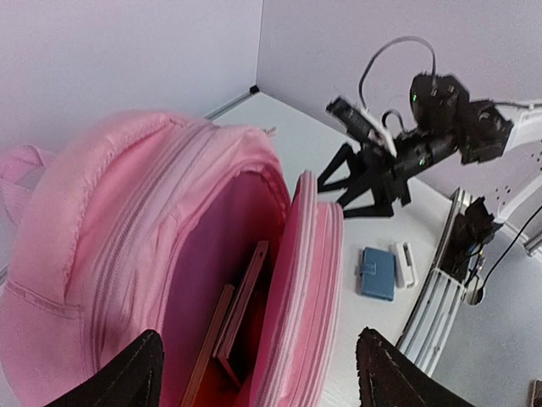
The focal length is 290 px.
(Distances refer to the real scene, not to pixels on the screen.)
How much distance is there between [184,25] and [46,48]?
33.4 cm

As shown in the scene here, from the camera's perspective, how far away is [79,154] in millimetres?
131

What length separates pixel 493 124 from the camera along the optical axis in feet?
0.93

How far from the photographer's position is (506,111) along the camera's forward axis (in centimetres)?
29.6

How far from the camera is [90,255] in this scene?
12.0 cm

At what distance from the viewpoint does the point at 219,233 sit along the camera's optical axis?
9.68 inches

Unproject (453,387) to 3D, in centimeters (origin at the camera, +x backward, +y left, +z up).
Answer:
(-39.8, -37.4, -37.4)

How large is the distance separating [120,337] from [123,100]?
23.70 inches

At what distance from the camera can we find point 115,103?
0.56 metres

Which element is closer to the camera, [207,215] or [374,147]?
[207,215]

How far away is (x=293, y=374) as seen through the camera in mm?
144

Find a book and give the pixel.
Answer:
(241,315)

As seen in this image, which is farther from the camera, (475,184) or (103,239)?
(475,184)

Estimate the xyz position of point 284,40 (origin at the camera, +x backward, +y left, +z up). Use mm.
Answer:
(-795, -62, 484)

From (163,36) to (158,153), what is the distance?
0.55m

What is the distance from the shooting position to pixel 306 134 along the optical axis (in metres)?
0.82

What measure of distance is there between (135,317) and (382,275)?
52.0cm

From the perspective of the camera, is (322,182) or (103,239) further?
(322,182)
